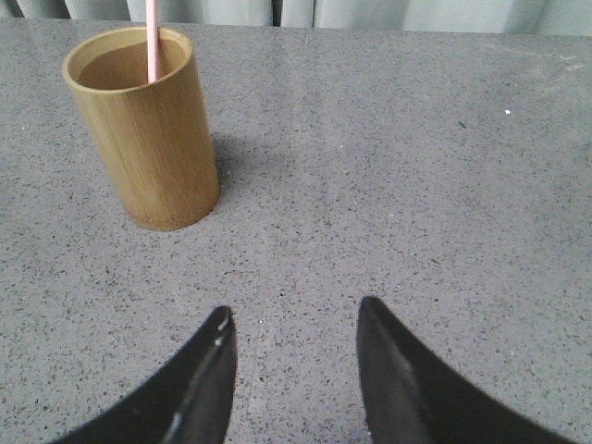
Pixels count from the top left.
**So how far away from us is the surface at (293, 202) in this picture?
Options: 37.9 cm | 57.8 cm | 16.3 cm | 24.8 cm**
37.9 cm

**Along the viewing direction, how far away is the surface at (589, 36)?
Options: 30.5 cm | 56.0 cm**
56.0 cm

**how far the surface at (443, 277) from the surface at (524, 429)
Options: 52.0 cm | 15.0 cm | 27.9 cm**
27.9 cm

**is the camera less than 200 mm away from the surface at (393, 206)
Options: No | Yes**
No

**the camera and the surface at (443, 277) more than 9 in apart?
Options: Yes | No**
Yes

